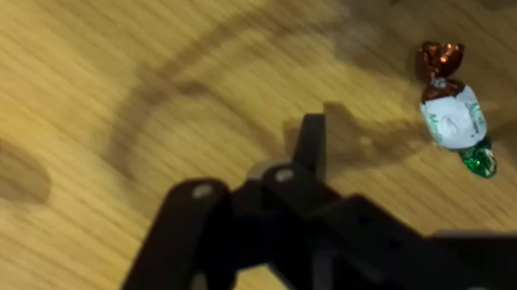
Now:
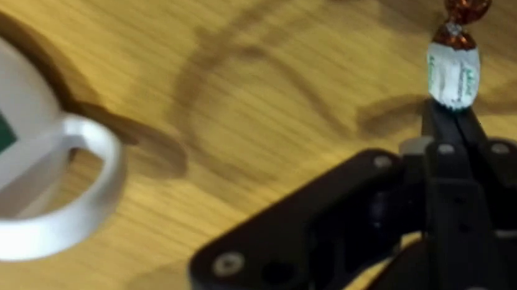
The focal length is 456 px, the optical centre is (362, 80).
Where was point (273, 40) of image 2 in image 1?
[160, 69]
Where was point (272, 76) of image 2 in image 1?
[155, 107]
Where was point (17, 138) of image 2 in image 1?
out of view
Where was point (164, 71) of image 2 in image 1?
[34, 86]
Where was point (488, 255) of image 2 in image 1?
on the gripper
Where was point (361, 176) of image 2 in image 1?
on the gripper
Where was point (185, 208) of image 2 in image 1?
[44, 238]
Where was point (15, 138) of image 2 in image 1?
out of view
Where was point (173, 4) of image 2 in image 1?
[52, 15]
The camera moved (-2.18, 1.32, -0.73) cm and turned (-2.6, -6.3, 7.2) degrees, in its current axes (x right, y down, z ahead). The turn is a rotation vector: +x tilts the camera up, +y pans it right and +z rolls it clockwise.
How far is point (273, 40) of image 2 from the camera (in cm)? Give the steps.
In image 1: (160, 69)
Lens distortion: small
With the camera's turn undone = (160, 69) rotated by (2.6, 6.3, -7.2) degrees = (216, 71)
Shift in x = 216 − 273 = -57 px
Pixels from centre = 216 − 362 = -146 px
Depth = (focal length × move right − pixels from centre × move ahead) ÷ shift = (456 × (-2.18) − (-146) × (-0.73)) ÷ (-57) = (-994.08 − 106.58) ÷ (-57) = -1100.66 ÷ (-57) = 19.3 cm
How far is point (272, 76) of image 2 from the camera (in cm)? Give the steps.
In image 1: (155, 107)
Lens distortion: small
With the camera's turn undone = (155, 107) rotated by (2.6, 6.3, -7.2) degrees = (217, 107)
Shift in x = 217 − 272 = -55 px
Pixels from centre = 217 − 362 = -145 px
Depth = (focal length × move right − pixels from centre × move ahead) ÷ shift = (456 × (-2.18) − (-145) × (-0.73)) ÷ (-55) = (-994.08 − 105.85) ÷ (-55) = -1099.93 ÷ (-55) = 20.0 cm
